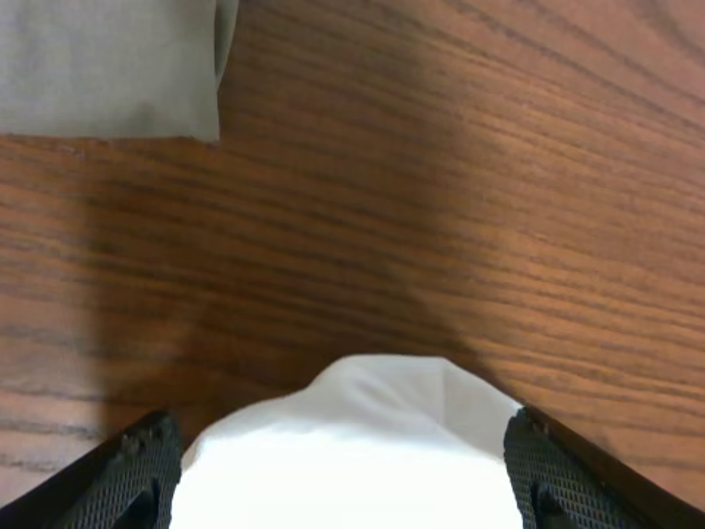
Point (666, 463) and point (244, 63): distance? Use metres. The distance is about 0.205 m.
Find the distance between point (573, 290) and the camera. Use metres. The depth is 0.169 m.
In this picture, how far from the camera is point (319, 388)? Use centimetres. Close to 13.6 cm.
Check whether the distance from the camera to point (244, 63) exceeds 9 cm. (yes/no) Yes
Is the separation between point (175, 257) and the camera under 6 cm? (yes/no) No
